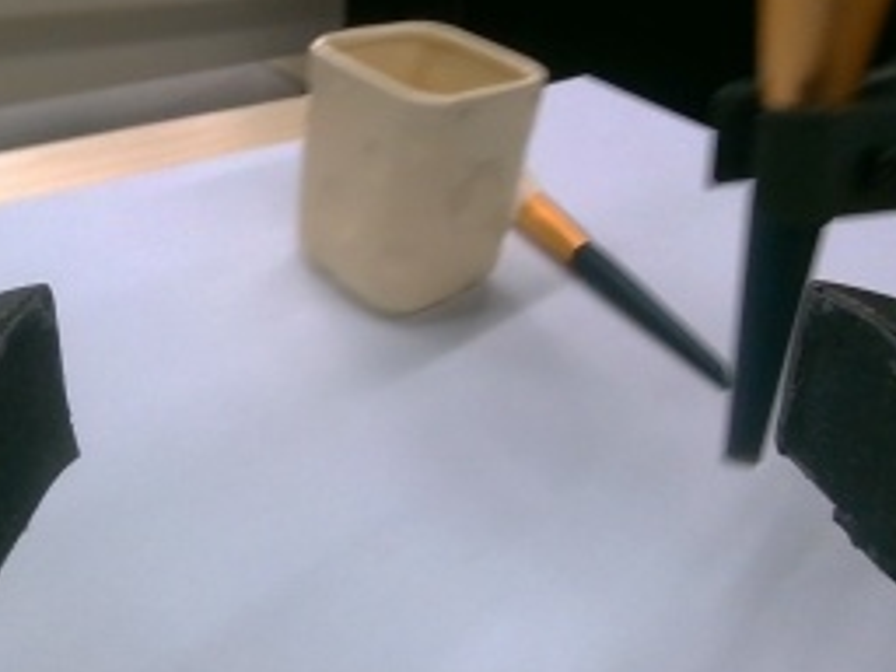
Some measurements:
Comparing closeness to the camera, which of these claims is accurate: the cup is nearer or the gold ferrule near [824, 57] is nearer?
The gold ferrule is nearer.
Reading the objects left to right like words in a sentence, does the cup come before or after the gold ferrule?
Before.
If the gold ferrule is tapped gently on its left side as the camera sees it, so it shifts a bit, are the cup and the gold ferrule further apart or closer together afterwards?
Further apart.
